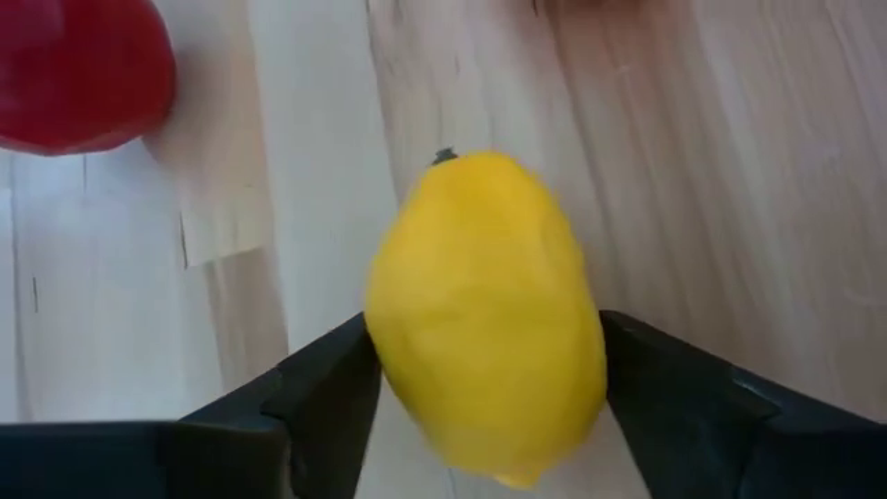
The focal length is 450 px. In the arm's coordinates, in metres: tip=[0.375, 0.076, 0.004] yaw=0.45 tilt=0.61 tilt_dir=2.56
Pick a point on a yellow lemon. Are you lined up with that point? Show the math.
Yellow lemon: pixel (484, 319)
Spot straight below the gripper: (489, 332)
Error right in the picture ≈ 0.008 m
Error up in the picture ≈ 0.003 m
Picture right, in the arm's axes = (cos(yaw), sin(yaw)) = (cos(0.45), sin(0.45)) = (0.900, 0.435)
Picture up, in the arm's axes = (-sin(yaw), cos(yaw)) = (-0.435, 0.900)
Move = error right × picture right + error up × picture up = 0.008 × (0.900, 0.435) + 0.003 × (-0.435, 0.900) = (0.006, 0.006) m
Goal = tip + move = (0.375, 0.076) + (0.006, 0.006) = (0.381, 0.082) m
Distance to move = √(0.006² + 0.006²) = 0.008 m
Lined up (within 0.02 m)? 0.008 < 0.02, so yes
